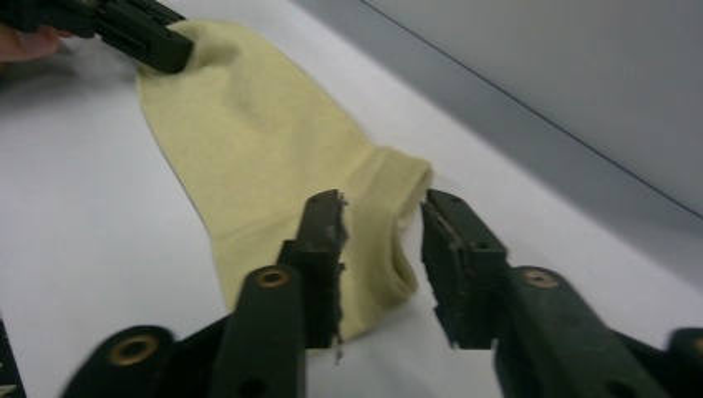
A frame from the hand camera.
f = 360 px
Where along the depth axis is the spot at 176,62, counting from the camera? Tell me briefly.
Looks like 194 mm.
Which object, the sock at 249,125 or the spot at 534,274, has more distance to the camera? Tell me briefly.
The sock at 249,125 is the more distant one.
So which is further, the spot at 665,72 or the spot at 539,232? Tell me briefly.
Looks like the spot at 539,232.
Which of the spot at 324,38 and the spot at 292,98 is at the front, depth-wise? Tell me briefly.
Closer: the spot at 292,98
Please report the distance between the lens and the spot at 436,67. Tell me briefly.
Depth: 194 mm.
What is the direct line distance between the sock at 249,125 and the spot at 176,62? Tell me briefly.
59 mm or so.
